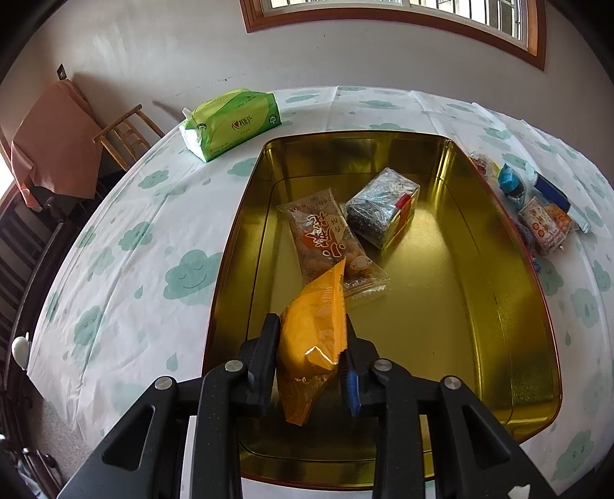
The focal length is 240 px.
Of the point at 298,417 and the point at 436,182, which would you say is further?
the point at 436,182

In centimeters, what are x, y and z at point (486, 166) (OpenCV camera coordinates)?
(20.2, -10.7, 19.3)

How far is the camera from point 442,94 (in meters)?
0.794

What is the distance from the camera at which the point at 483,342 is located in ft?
0.383

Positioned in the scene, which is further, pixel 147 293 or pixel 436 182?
pixel 436 182

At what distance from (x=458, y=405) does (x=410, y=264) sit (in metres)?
0.120

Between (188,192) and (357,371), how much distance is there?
0.873ft

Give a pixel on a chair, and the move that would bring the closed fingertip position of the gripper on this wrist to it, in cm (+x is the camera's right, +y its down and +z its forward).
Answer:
[123, 134], offset (-113.6, -81.7, 84.6)

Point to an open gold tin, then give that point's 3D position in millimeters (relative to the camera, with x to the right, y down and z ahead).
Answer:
[461,307], at (106, 32, 134)

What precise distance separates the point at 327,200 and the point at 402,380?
5.40 inches

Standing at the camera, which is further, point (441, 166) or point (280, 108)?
point (280, 108)

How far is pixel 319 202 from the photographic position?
173mm

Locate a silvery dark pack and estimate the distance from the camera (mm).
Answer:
[380, 207], 153 mm

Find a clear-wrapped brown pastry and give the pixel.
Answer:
[326,238]

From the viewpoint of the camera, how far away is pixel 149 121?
1068 mm

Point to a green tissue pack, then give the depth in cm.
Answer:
[234,123], 27.1 cm

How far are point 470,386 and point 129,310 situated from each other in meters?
0.271

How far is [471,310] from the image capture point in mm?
131

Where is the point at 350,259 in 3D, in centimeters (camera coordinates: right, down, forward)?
(2.8, -0.1, 14.6)

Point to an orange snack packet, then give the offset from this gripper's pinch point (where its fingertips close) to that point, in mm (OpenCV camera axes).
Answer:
[319, 303], offset (5, -17, -35)

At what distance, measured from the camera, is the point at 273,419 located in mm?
111

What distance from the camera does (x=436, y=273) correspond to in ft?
0.498

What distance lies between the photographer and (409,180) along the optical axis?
16.7 cm
